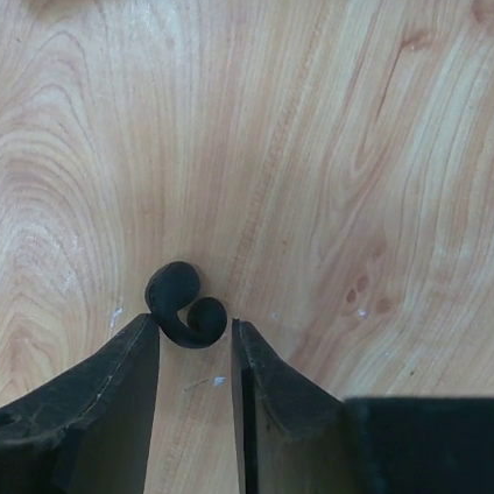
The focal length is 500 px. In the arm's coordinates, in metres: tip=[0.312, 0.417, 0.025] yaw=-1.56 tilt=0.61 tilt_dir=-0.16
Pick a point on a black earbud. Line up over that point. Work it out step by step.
Black earbud: pixel (181, 295)
Where the gripper would land: (192, 326)
Offset right in the image ≈ -0.003 m
Offset up in the image ≈ 0.010 m
Image right, in the arm's axes = (cos(yaw), sin(yaw)) = (cos(-1.56), sin(-1.56)) = (0.011, -1.000)
Image up, in the arm's axes = (-sin(yaw), cos(yaw)) = (1.000, 0.011)
Move = offset right × image right + offset up × image up = -0.003 × (0.011, -1.000) + 0.010 × (1.000, 0.011) = (0.010, 0.003) m
Goal = tip + move = (0.312, 0.417) + (0.010, 0.003) = (0.322, 0.420) m
Distance to move = √(0.010² + 0.003²) = 0.010 m
Lined up to begin with (within 0.02 m)? 0.010 < 0.02, so yes
